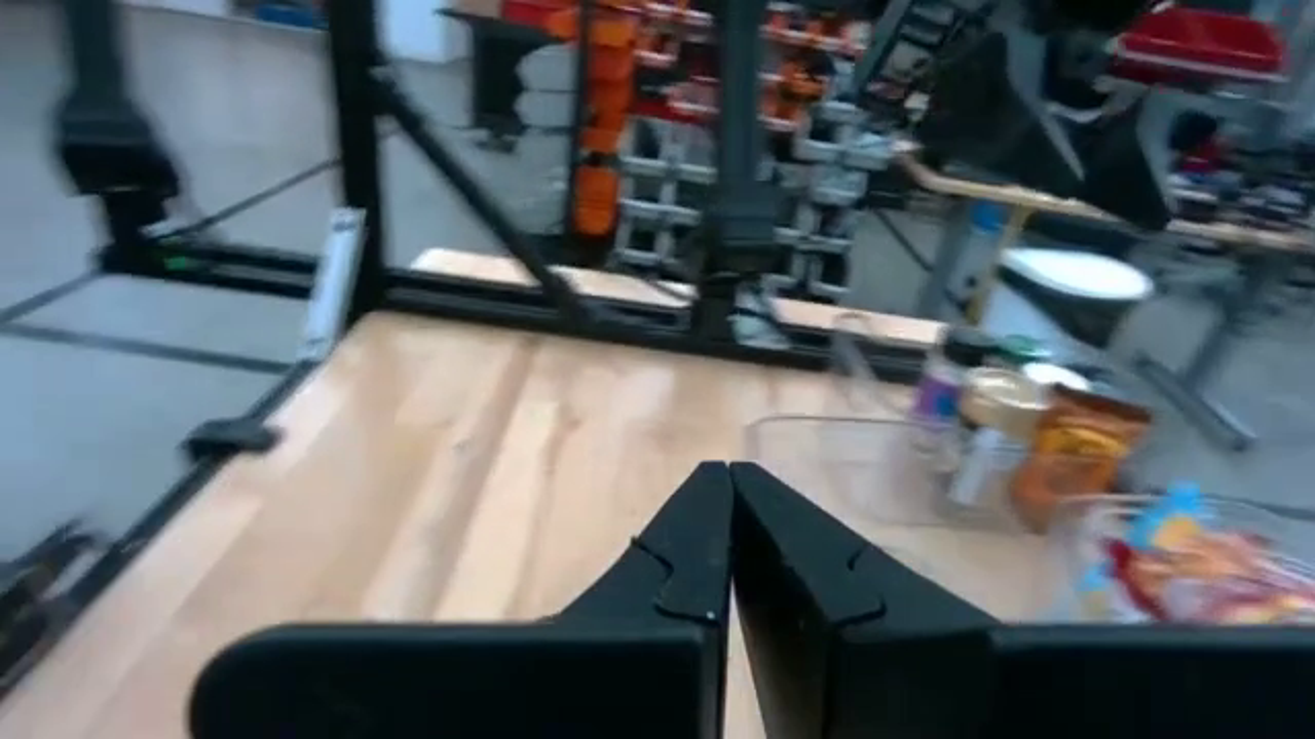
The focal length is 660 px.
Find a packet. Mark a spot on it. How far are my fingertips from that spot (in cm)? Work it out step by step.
Where the fingertips would meet: pixel (725, 483), depth: about 10.9 cm
Packet: pixel (1094, 428), depth: about 49.4 cm
Forward = object depth - fingertip depth = 49.4 - 10.9 = 38.5 cm
Right of the fingertips: about 31.6 cm
Down from the fingertips: about 2.4 cm
Total distance = sqrt(forward^2 + right^2 + down^2) = sqrt(38.5^2 + 31.6^2 + 2.4^2) = 49.9 cm
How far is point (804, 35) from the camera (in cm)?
200.7
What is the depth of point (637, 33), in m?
2.242
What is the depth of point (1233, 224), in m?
2.139
